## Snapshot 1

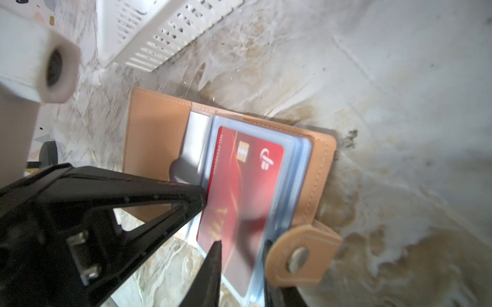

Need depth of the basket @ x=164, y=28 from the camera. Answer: 0.125 meters
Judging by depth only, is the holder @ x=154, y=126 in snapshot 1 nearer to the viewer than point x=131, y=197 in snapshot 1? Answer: Nope
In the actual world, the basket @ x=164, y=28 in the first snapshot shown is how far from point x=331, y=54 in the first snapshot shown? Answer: 0.114 meters
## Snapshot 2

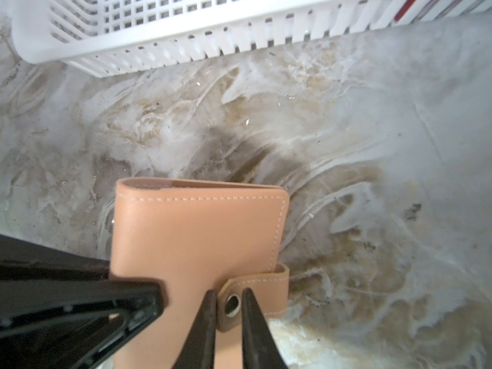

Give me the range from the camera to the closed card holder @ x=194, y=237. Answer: 0.083 meters
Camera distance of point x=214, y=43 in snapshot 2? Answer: 0.112 meters
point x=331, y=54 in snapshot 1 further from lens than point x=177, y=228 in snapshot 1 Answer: Nope
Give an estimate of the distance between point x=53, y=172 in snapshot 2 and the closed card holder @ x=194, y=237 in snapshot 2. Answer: 0.149 meters
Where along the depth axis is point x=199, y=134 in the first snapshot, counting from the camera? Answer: 0.126 meters
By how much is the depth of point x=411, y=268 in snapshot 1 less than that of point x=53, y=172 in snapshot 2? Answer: 0.080 meters
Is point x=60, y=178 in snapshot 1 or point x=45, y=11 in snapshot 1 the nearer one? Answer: Point x=60, y=178 in snapshot 1
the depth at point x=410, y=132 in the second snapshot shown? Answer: 0.109 meters
